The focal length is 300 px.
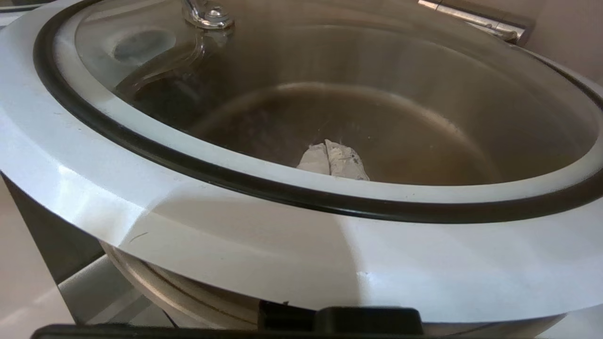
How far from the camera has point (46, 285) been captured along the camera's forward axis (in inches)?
9.62

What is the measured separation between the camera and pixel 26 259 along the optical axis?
0.849 feet

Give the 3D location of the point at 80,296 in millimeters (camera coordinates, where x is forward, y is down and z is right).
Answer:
(240, 101, -178)

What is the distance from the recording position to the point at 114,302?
0.781 feet

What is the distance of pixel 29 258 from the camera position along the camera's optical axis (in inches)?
10.23

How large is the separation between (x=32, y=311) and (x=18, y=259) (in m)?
0.058

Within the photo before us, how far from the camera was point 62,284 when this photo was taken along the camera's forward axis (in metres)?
0.245

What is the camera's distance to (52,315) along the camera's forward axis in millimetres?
228

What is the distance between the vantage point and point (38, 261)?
25.9 centimetres

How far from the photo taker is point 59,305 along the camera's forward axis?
0.234 metres

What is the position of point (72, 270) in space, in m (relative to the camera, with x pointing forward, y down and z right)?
(0.254, 0.085, -0.195)

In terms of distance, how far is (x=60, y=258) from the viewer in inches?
10.26

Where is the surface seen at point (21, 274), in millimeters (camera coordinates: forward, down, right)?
(250, 86, -234)
